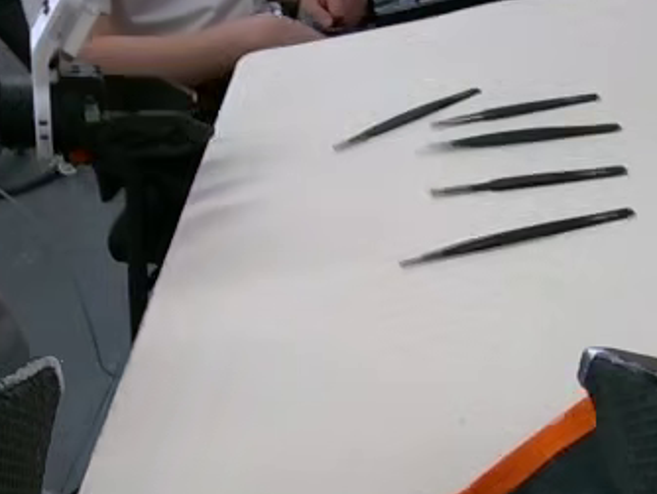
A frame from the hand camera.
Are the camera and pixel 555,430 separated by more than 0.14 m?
yes

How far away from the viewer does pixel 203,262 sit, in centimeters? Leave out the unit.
47

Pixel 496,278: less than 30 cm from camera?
no

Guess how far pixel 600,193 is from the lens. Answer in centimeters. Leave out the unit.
45

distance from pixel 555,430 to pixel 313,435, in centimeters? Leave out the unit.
10

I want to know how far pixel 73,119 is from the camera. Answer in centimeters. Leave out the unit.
50

